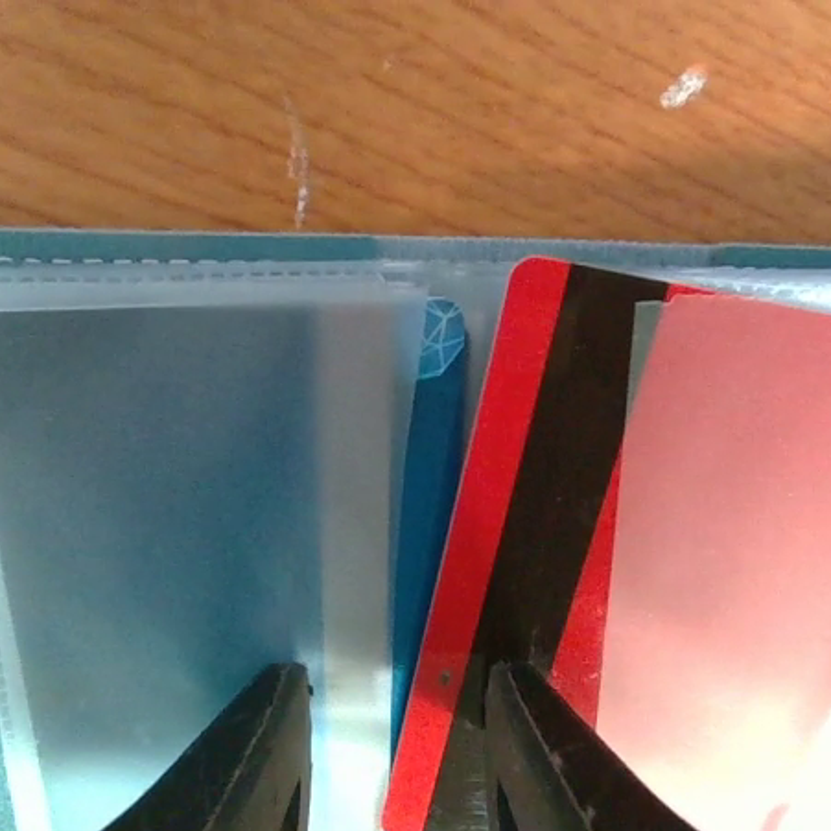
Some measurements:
The side of the image the blue-grey card holder at (118, 433) must move toward to reach the red credit card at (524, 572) is the right.
Vertical direction in the photo, the red credit card to the blue-grey card holder at (118, 433): up.
